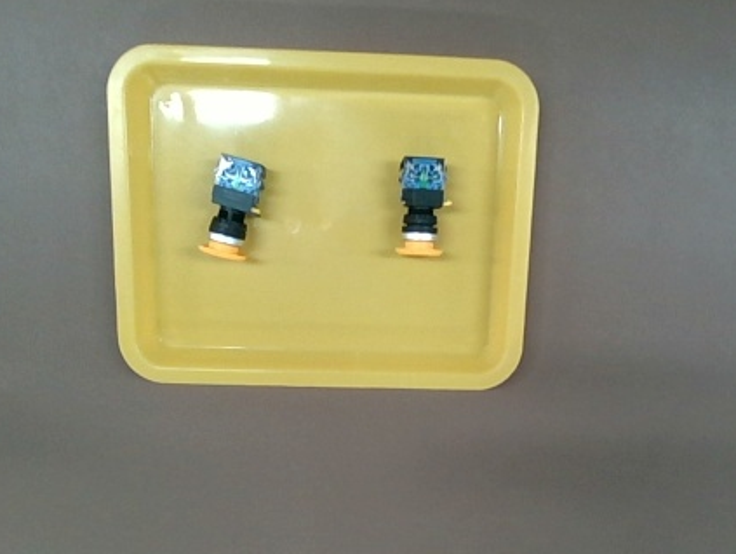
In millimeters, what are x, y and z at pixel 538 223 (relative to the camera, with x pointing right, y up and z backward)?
(146, 45, -574)

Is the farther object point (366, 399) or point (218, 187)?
point (366, 399)

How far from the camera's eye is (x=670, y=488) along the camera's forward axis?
59.7 cm

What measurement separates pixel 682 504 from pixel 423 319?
0.30 meters

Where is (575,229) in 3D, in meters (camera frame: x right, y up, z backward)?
(0.178, 0.041, -0.575)

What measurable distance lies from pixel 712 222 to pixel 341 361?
0.34 metres

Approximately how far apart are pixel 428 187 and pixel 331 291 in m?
0.12

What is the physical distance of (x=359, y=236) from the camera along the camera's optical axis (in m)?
0.58

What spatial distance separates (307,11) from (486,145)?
0.589 feet

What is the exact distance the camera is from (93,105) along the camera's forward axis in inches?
22.41

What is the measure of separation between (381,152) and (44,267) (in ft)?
0.99

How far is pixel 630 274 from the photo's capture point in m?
0.58

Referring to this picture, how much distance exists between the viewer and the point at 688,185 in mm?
570

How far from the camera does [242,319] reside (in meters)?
0.59

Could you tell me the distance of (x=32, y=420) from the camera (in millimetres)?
597

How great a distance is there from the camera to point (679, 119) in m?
0.56

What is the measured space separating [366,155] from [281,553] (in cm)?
36.5

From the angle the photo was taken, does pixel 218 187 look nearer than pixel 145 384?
Yes

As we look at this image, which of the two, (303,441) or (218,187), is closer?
(218,187)

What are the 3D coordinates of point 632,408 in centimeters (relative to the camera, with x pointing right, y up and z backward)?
(24.0, -11.9, -59.0)

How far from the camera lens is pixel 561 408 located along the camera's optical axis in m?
0.59
